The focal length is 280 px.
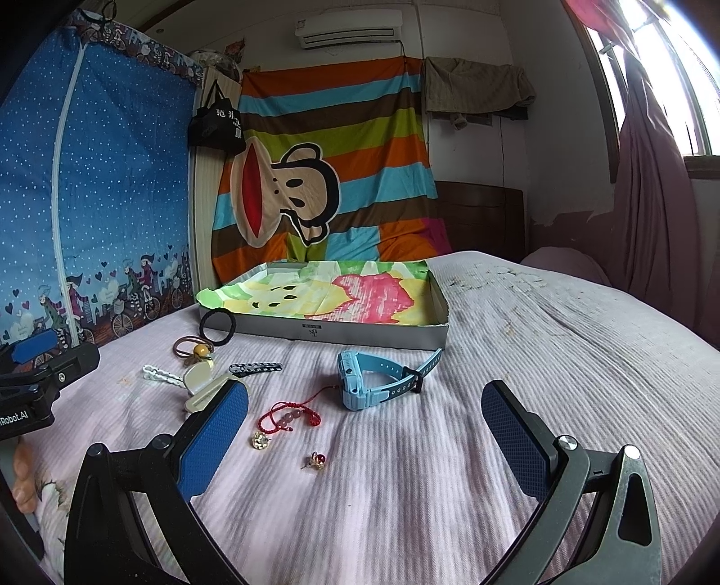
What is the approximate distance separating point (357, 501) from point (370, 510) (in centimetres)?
1.1

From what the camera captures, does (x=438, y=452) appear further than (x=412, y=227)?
No

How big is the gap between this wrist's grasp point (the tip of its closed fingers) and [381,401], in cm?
12.0

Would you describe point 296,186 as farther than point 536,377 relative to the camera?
Yes

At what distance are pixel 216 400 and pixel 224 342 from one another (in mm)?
255

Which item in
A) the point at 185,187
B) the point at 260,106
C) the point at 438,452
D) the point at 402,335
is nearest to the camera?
the point at 438,452

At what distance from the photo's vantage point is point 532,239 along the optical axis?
1.552 meters

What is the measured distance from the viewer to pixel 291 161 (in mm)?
1523

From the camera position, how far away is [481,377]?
0.240m

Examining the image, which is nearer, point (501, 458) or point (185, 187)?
point (501, 458)

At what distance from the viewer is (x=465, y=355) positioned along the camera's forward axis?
28.6 cm

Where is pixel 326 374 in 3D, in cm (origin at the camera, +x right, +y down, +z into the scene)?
(-3.7, 7.3, 27.6)

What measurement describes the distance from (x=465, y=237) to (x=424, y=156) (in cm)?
58.6

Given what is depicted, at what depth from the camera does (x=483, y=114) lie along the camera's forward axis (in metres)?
1.444

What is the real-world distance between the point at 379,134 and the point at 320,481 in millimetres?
1810

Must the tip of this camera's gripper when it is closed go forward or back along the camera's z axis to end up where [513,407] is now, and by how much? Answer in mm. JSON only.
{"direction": "back", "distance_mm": 46}

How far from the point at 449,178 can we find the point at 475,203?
235 mm

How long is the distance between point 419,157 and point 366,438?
1694 millimetres

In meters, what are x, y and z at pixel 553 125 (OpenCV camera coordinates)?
(1.141, -1.057, 1.089)

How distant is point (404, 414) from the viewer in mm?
219

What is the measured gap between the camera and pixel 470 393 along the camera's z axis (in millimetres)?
225

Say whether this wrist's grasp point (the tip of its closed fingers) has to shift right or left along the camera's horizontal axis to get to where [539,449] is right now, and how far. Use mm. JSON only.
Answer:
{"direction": "right", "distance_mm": 51}

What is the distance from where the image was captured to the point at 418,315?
41.5 centimetres

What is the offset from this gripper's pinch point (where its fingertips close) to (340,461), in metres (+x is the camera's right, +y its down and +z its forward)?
(-0.016, 0.080, 0.052)

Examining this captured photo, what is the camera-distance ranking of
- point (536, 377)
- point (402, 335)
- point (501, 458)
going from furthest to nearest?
point (402, 335) > point (536, 377) > point (501, 458)

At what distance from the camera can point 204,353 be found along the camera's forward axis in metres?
0.268

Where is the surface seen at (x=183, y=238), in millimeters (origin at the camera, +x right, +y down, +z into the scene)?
(-843, -306, 1089)
